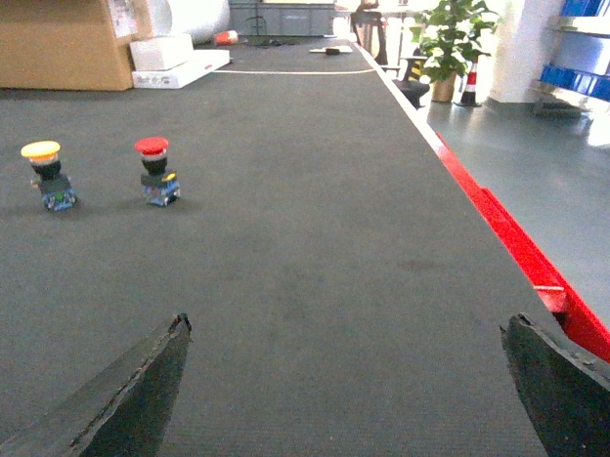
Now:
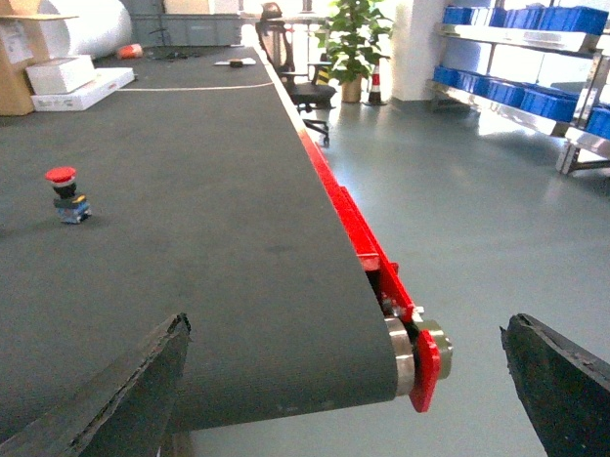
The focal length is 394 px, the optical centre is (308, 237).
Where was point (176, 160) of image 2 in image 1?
[275, 143]
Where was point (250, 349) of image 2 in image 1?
[398, 423]
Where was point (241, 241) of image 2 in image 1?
[364, 249]
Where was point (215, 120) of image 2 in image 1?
[316, 104]
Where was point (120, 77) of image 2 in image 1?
[216, 59]
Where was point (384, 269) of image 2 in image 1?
[577, 312]
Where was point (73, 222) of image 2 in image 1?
[160, 204]
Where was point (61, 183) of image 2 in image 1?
[151, 156]
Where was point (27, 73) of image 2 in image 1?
[130, 48]
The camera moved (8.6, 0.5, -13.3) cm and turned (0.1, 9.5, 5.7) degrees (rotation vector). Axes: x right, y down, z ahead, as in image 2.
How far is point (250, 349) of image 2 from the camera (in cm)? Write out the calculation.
Same point in image 1: (398, 423)
Lens distortion: small
Without the rotation = (398, 423) rotated by (-0.1, -9.5, -5.7) degrees = (349, 412)
Disparity in x = 349 - 250 = 99 px
Pixels from centre = 349 - 308 = 41 px
Depth = (focal length * move right - pixels from centre * move ahead) / disparity = (394 * 8.6 - 41 * (-13.3)) / 99 = (3388.4 - (-545.3)) / 99 = 3933.7 / 99 = 39.7 cm
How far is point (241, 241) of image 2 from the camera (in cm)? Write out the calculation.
Same point in image 1: (364, 249)
Lens distortion: small
Without the rotation = (364, 249) rotated by (-0.1, -9.5, -5.7) degrees = (299, 247)
Disparity in x = 299 - 241 = 58 px
Pixels from centre = 299 - 308 = -9 px
Depth = (focal length * move right - pixels from centre * move ahead) / disparity = (394 * 8.6 - (-9) * (-13.3)) / 58 = (3388.4 - 119.7) / 58 = 3268.7 / 58 = 56.4 cm
